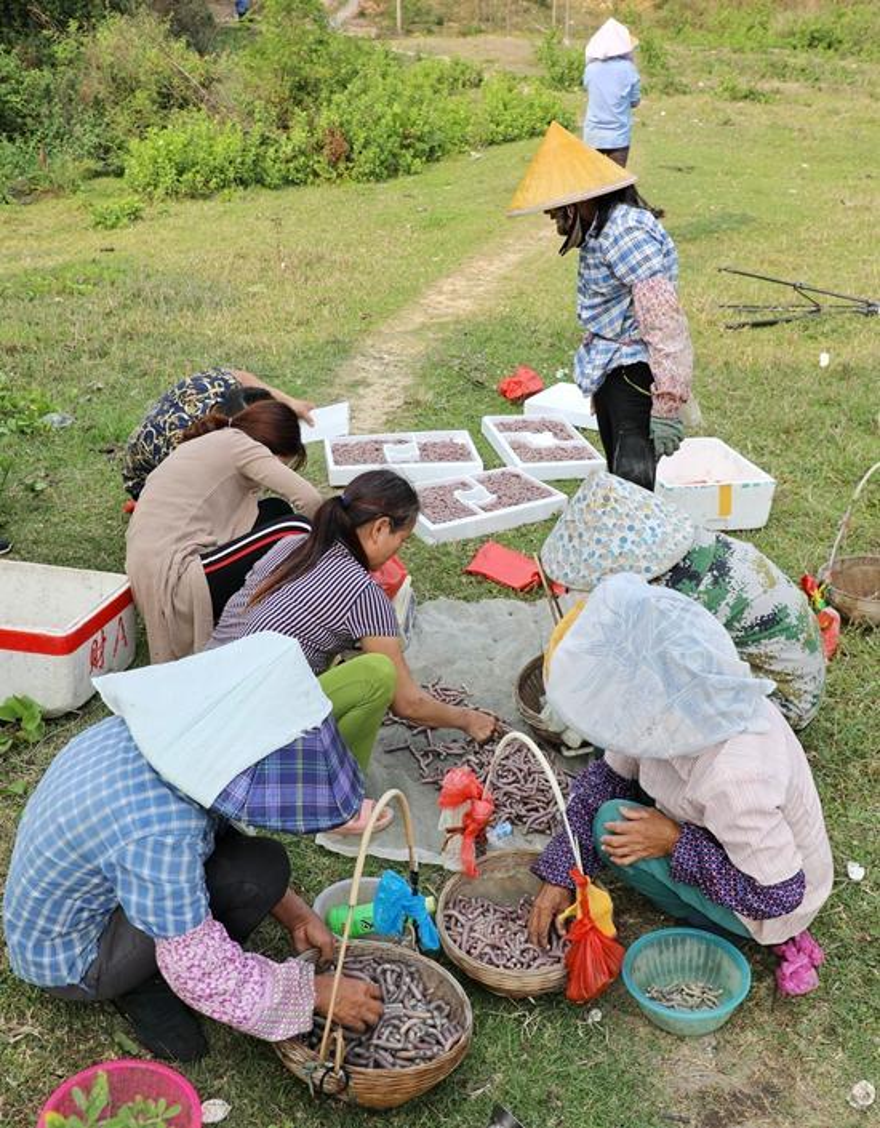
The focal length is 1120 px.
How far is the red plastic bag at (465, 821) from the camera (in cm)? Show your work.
Edges: (472, 770), (445, 867)
Actual size: about 29.2 cm
Size in the image = sqrt((472 - 445)^2 + (867 - 770)^2) = 101 px
Depth = focal length * actual size / size in the image = 1120 * 29.2 / 101 = 323.8 cm
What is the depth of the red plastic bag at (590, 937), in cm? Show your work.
Edges: (581, 872), (584, 1003)
Actual size: about 34.2 cm
Size in the image = sqrt((584 - 581)^2 + (1003 - 872)^2) = 131 px
Depth = focal length * actual size / size in the image = 1120 * 34.2 / 131 = 292.4 cm
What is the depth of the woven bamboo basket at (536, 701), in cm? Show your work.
Edges: (537, 654), (558, 747)
Actual size: about 36.2 cm
Size in the image = sqrt((558 - 537)^2 + (747 - 654)^2) = 95 px
Depth = focal length * actual size / size in the image = 1120 * 36.2 / 95 = 426.8 cm
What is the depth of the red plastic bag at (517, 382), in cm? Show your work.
Edges: (503, 398), (537, 373)
Actual size: about 28.8 cm
Size in the image = sqrt((537 - 503)^2 + (398 - 373)^2) = 42 px
Depth = focal length * actual size / size in the image = 1120 * 28.8 / 42 = 768.0 cm
